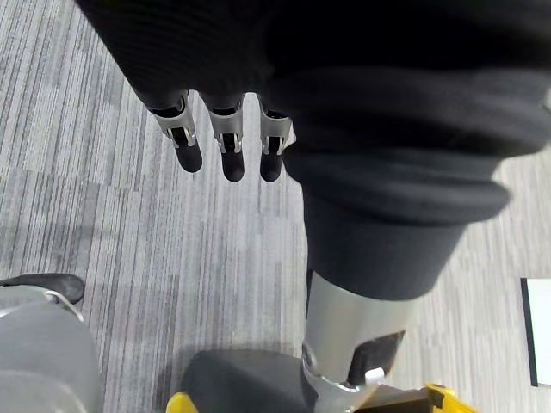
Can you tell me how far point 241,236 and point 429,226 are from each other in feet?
2.022

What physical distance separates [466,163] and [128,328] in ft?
2.085

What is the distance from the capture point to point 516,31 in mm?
41

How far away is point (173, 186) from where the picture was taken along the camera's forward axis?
1.975 feet

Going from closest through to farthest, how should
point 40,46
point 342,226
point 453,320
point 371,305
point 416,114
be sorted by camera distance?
point 416,114 < point 342,226 < point 371,305 < point 40,46 < point 453,320

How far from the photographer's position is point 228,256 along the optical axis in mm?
648

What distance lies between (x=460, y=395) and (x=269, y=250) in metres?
1.154

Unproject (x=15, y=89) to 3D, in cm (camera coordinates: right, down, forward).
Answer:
(-49.6, -23.2, 48.4)

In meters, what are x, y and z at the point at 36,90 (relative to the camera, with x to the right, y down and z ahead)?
(-0.469, -0.236, 0.499)

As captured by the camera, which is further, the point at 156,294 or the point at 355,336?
the point at 156,294

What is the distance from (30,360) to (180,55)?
0.207 metres

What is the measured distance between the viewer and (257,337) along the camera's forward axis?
0.665m

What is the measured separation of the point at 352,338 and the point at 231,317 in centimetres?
55.9

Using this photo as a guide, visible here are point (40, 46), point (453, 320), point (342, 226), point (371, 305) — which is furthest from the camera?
point (453, 320)

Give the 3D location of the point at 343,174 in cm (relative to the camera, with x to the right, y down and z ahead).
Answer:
(1.6, -1.0, 6.7)

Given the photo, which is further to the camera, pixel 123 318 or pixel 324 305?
pixel 123 318

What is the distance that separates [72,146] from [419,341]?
1243 mm

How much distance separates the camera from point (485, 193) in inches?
2.62

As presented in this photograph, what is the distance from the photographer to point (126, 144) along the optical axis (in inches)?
22.24

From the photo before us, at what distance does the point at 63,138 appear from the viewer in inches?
20.19

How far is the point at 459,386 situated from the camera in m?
1.142

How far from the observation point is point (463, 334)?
3.961 feet

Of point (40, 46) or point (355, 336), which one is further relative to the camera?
point (40, 46)
